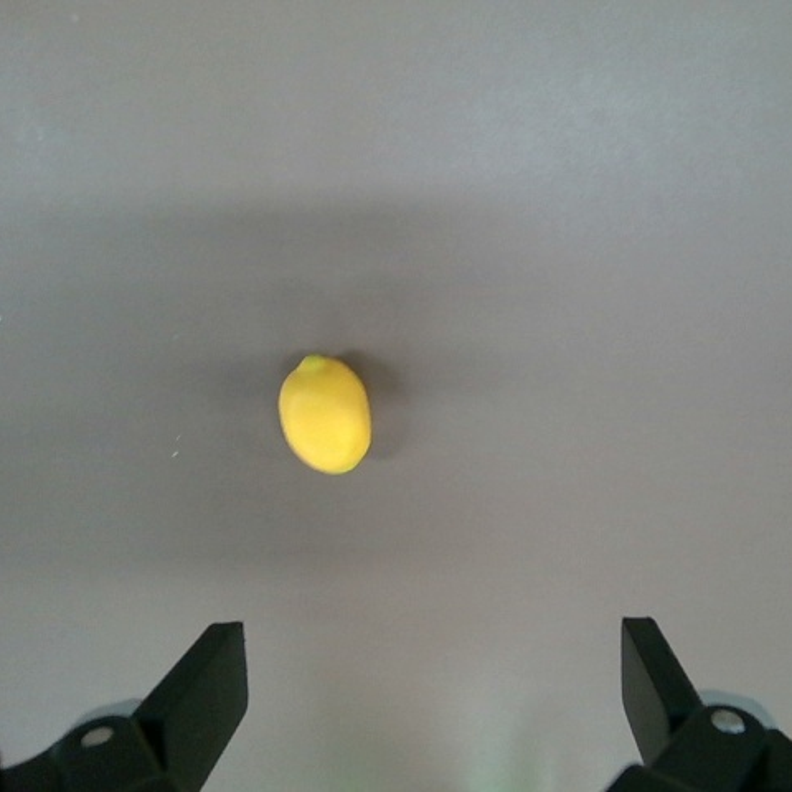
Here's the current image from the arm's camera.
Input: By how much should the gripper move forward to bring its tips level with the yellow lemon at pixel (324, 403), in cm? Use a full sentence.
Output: Ignoring sideways offset, the yellow lemon at pixel (324, 403) is ahead of the fingertips along the tool axis by 28.7 centimeters.
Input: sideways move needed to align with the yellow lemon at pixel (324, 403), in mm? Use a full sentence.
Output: The lateral shift required before the jaws line up with the yellow lemon at pixel (324, 403) is 92 millimeters to the left.
